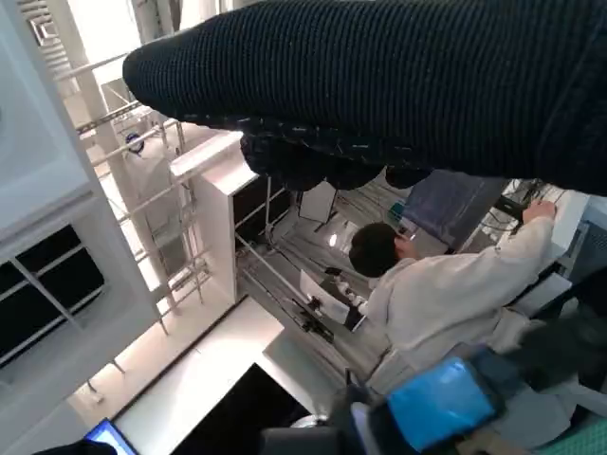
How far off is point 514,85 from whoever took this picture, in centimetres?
5.2 centimetres.
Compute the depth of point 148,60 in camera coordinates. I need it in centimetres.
8.1 centimetres.
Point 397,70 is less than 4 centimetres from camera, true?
No.
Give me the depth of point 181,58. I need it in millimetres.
76 millimetres.
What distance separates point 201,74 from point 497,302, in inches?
39.7 inches.
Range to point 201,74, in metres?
0.074 metres.
